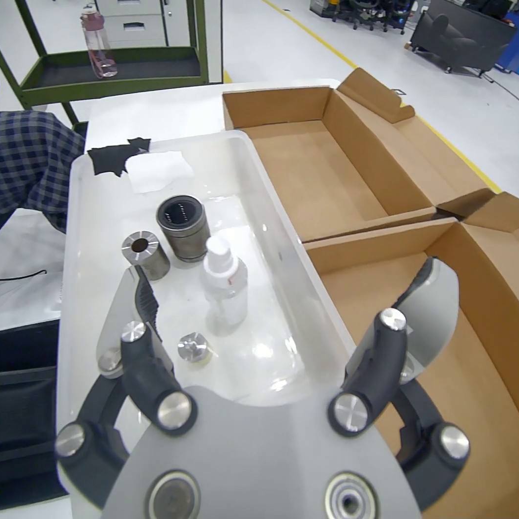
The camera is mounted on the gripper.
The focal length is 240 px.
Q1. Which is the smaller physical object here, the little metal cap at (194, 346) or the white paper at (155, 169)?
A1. the little metal cap

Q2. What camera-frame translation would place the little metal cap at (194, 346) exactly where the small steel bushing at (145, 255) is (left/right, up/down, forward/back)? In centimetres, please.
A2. left: 6.5cm, up: 7.8cm and forward: 4.0cm

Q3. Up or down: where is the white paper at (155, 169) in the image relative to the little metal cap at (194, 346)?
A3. up

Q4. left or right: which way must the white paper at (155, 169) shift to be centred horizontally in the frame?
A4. right

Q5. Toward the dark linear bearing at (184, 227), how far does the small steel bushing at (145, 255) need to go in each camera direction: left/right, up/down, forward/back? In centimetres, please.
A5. right: 4.2cm, up: 3.0cm and back: 0.2cm

